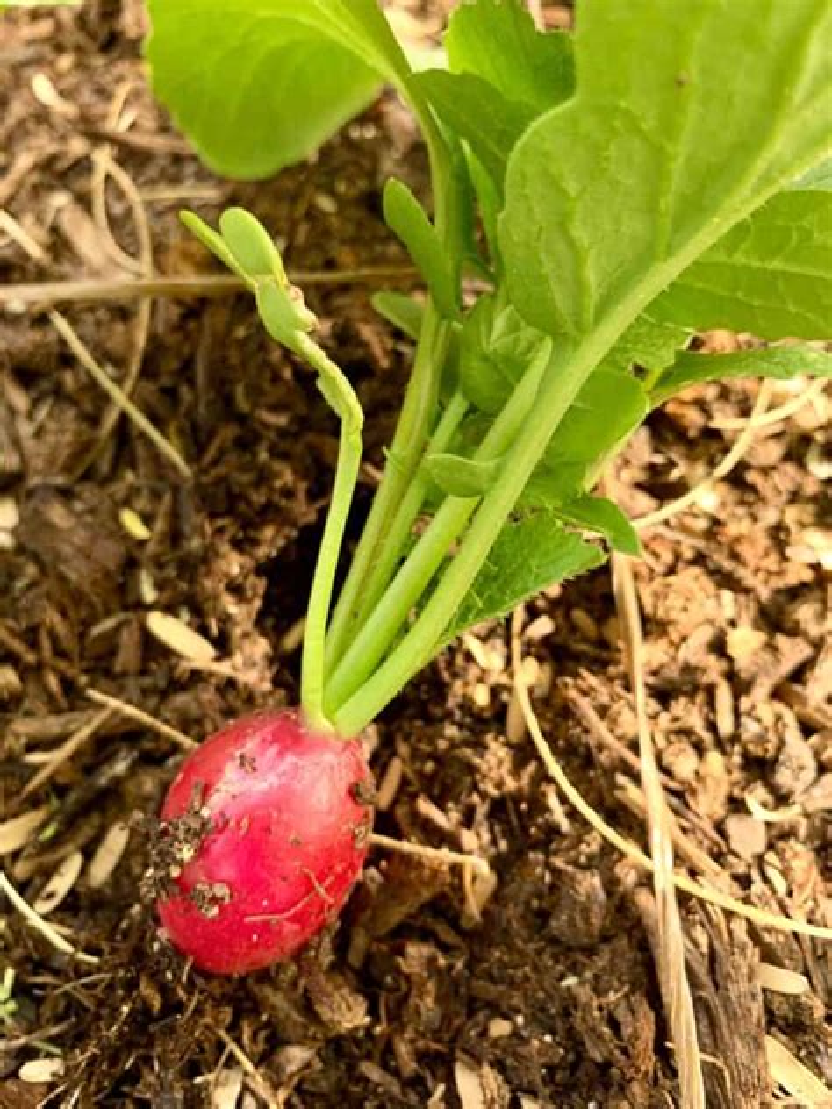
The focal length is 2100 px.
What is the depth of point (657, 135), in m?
0.20
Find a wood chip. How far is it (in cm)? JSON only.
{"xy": [179, 637], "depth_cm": 26.5}
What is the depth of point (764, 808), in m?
0.25
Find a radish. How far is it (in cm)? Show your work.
Position in the image: (262, 841)
Edge pixels: (206, 969), (311, 730)
Apparent size = √((311 - 206)² + (969 - 730)²) = 261 px
Physical size ≈ 2.9 cm
Distance from the camera = focal length · physical size / apparent size = 2100 · 2.9 / 261 = 23.3 cm
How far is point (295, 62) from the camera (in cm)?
26.3
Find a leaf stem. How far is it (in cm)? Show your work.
Position in the image: (411, 400)
Edge pixels: (332, 664), (422, 95)
Apparent size = √((422 - 332)² + (664 - 95)²) = 576 px
Physical size ≈ 6.7 cm
Distance from the camera = focal length · physical size / apparent size = 2100 · 6.7 / 576 = 24.4 cm
